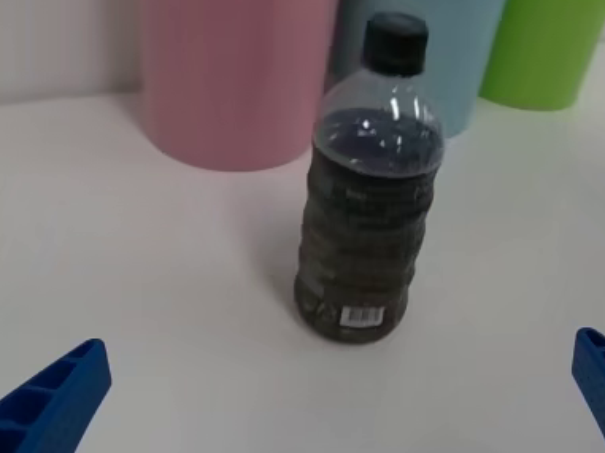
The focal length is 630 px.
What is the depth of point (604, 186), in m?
0.563
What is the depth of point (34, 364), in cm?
32.6
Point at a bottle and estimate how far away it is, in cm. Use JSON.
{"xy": [377, 158], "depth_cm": 29.8}
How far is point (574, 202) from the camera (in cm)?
53.2
